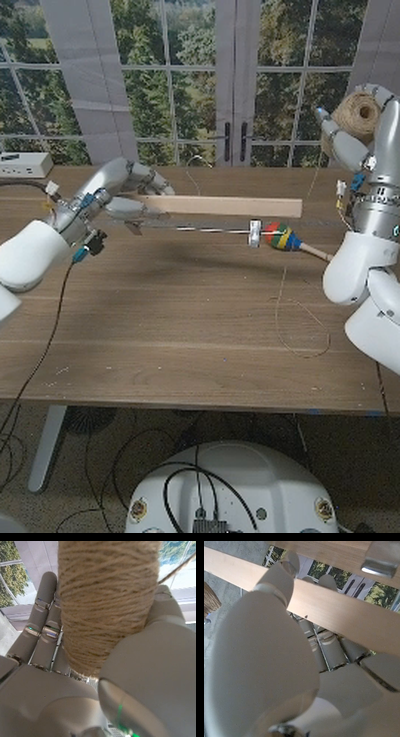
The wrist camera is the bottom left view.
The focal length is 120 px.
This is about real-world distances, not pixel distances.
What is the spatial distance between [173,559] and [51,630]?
1.959 feet

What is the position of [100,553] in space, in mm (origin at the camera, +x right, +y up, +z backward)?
(1, 38, -63)

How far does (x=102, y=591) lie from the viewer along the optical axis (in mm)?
67

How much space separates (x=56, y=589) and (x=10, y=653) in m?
0.06

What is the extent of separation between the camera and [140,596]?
0.07 metres

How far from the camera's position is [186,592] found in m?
0.65

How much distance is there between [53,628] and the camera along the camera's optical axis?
0.334ft

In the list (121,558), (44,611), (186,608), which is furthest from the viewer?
(186,608)

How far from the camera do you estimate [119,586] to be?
0.07 m

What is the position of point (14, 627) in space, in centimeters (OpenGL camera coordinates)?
(-54.2, 7.1, -73.4)

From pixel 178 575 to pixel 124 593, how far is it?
2.084 feet

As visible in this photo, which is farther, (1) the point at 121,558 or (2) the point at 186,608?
(2) the point at 186,608

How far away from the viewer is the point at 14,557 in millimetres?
437

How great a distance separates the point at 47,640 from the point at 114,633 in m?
0.06

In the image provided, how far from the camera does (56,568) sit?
49.5 cm

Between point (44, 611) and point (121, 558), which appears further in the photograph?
point (44, 611)

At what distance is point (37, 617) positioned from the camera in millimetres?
99

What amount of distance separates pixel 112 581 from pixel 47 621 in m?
0.06

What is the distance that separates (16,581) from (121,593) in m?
0.62

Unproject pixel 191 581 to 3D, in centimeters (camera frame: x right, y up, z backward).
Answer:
(37.7, 22.1, -61.0)

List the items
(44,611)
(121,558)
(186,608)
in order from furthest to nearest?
(186,608)
(44,611)
(121,558)

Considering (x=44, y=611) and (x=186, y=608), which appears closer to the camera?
(x=44, y=611)

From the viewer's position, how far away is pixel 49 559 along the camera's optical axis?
465 millimetres
